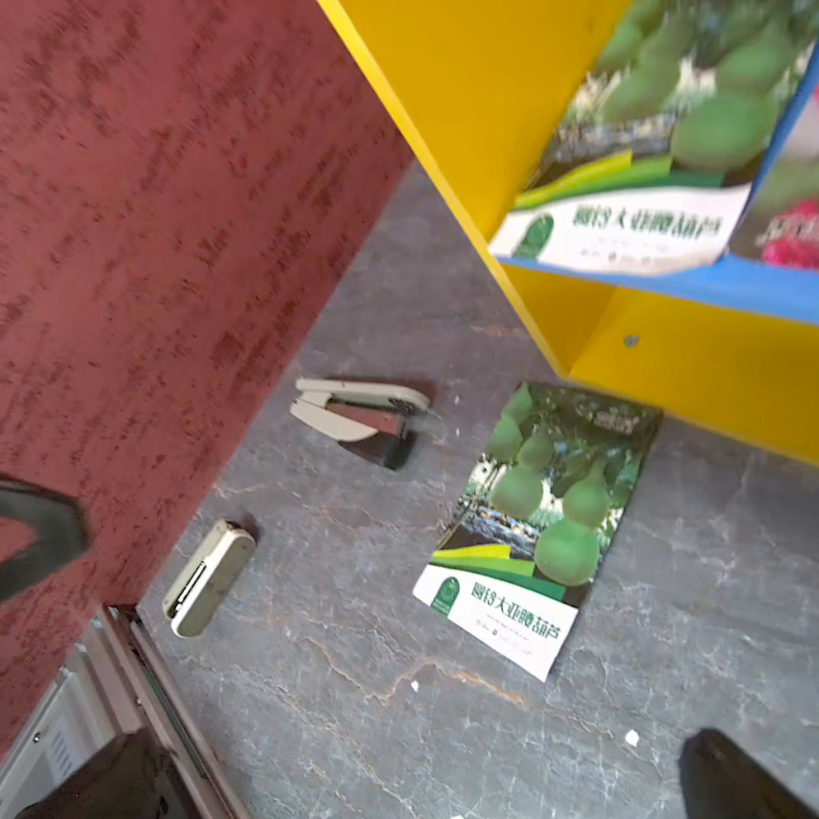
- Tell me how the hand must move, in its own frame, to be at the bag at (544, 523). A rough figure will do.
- right: 4 inches, down: 5 inches, forward: 10 inches
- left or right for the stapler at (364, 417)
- left
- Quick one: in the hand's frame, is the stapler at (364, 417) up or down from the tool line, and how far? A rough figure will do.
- down: 4 inches
